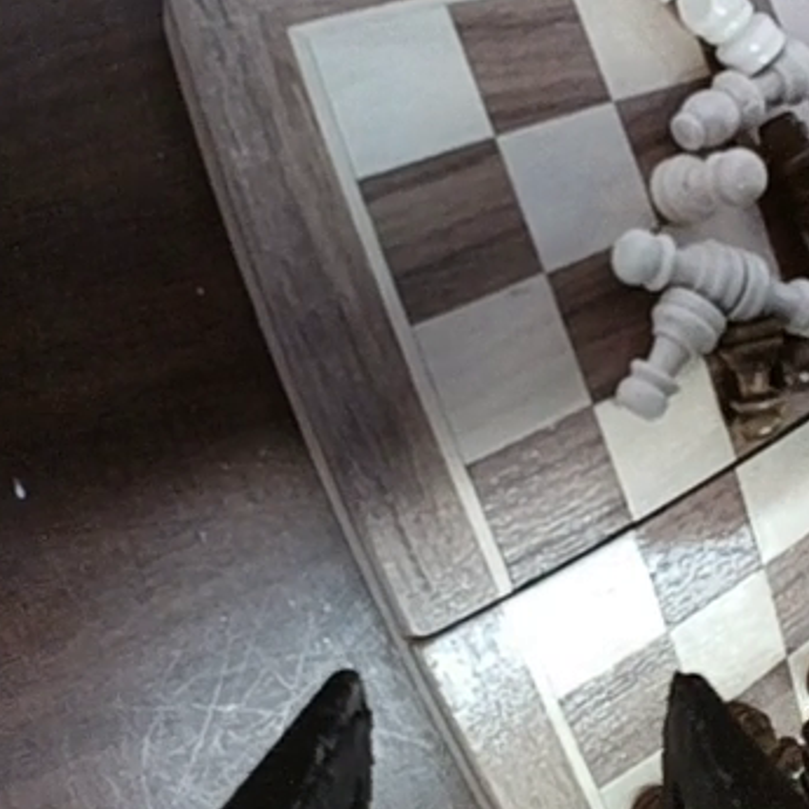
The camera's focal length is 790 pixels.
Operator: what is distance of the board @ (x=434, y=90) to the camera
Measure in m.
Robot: 0.154
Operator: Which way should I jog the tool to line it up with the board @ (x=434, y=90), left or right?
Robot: left
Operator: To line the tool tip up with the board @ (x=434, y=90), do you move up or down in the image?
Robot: up
